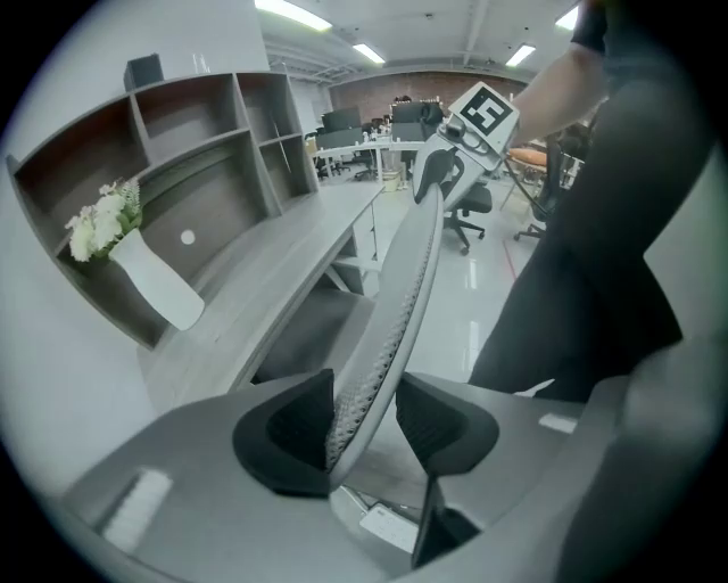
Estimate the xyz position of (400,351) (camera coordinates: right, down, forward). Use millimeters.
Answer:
(21, 34, 92)

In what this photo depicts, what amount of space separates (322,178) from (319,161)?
0.57 m

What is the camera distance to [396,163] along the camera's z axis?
246.9 cm

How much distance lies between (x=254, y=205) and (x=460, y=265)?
1.48 meters

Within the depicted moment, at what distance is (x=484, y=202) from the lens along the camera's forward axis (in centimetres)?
113.7

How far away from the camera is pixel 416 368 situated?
0.88 meters

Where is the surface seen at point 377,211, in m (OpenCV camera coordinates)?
(0.173, -1.056, 2.165)

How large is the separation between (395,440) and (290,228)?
1.01 m

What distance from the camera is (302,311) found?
31.83 inches

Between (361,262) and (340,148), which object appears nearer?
(361,262)

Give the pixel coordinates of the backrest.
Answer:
[411, 273]

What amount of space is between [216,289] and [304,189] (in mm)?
669

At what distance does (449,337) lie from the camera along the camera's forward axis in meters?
0.96

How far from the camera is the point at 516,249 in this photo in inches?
54.31

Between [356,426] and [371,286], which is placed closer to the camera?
[356,426]

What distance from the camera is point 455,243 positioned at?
5.032 ft

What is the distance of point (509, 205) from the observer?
2.04 metres

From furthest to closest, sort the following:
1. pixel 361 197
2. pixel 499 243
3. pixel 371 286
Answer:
pixel 499 243
pixel 371 286
pixel 361 197
